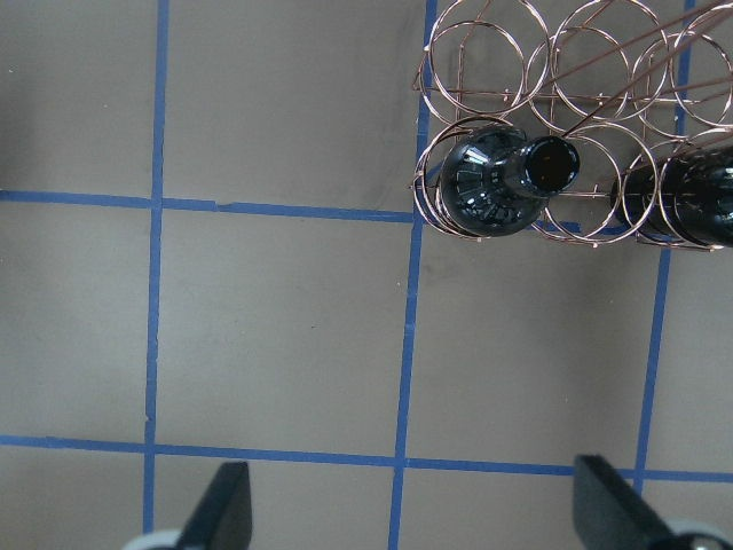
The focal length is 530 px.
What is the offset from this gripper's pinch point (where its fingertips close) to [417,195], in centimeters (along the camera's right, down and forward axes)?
(2.9, -12.9, 32.1)

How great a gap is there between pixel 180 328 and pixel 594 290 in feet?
1.313

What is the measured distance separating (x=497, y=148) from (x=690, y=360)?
0.346 meters

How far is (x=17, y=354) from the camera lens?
509mm

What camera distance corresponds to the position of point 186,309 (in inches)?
19.95

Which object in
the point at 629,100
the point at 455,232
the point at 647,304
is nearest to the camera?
the point at 455,232

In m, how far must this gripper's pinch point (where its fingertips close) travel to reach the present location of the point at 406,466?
0.389

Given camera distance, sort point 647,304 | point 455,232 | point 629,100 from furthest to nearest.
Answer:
point 647,304 → point 629,100 → point 455,232

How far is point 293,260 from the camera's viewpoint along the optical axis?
503 millimetres

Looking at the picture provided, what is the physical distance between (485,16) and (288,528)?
52.8 cm

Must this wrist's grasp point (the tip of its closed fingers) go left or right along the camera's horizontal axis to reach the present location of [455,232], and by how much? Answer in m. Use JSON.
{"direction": "right", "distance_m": 0.055}

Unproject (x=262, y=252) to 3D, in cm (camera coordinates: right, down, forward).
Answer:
(-10.5, -1.8, 50.2)

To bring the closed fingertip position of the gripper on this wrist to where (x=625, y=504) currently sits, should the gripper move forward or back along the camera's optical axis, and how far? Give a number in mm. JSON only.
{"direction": "back", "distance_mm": 42}

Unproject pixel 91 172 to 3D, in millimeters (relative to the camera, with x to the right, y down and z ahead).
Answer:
(-264, -92, 493)

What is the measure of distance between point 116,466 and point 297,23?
460mm

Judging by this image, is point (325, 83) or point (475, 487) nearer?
point (325, 83)

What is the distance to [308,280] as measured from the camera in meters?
0.505

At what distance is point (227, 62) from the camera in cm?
48.4

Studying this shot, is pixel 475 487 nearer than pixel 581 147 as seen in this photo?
No

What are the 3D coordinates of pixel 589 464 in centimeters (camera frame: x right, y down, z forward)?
(5.6, 5.0, 13.8)

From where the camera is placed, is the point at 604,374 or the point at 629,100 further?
the point at 604,374

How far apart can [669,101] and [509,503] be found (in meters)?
0.417

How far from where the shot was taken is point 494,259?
1.657 feet

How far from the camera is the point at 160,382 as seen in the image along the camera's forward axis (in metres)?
0.513

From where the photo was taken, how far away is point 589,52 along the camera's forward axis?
486 mm

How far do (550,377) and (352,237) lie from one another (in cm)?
23.6

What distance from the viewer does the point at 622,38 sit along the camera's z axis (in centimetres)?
48.6
